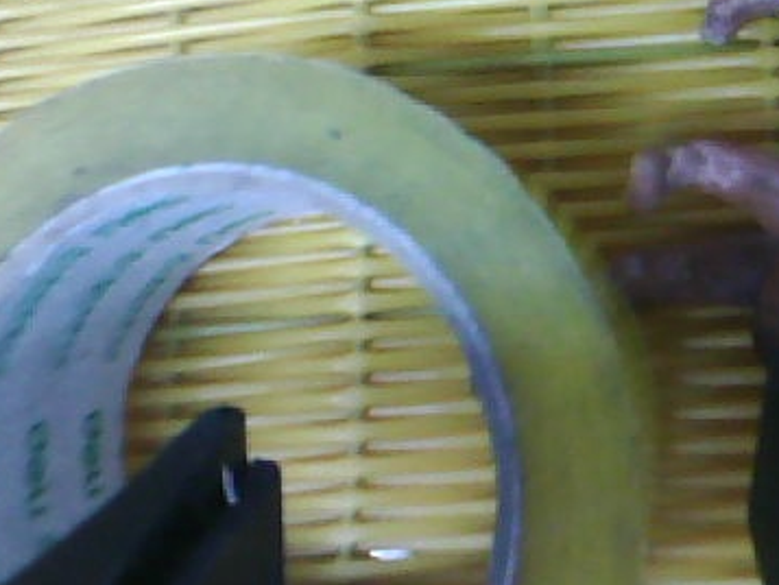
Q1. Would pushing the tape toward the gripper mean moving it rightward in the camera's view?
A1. yes

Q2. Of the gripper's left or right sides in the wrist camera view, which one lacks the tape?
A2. right

